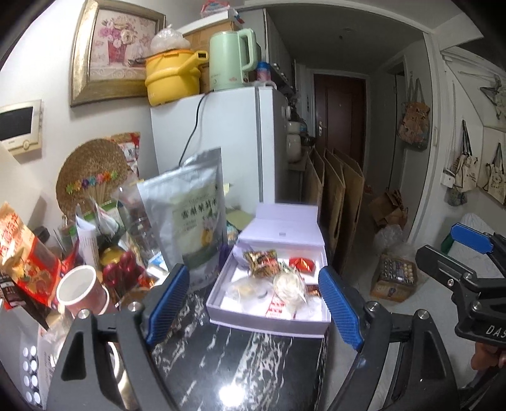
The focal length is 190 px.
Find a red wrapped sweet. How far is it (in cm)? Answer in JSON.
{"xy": [301, 264], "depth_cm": 43.7}
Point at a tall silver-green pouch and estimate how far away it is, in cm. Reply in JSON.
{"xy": [194, 217], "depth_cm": 36.3}
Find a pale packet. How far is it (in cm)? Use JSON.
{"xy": [245, 289], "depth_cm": 37.9}
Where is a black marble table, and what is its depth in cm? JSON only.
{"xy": [240, 360], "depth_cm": 26.2}
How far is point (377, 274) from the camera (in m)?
1.103
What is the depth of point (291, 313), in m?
0.341
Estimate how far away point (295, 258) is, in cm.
46.0
